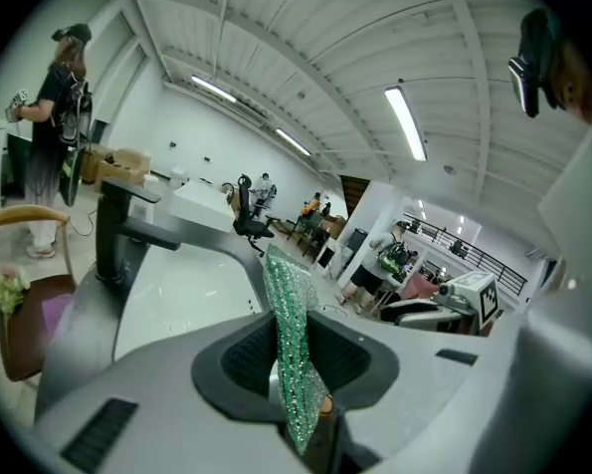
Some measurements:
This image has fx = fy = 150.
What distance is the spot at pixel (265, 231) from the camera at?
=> About 218.1 cm
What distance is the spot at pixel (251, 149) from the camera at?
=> About 415.0 cm
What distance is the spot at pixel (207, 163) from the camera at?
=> About 378.4 cm
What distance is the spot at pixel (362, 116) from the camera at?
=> About 200.5 cm
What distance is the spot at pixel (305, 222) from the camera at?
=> About 445.7 cm
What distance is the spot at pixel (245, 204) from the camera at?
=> About 195.2 cm
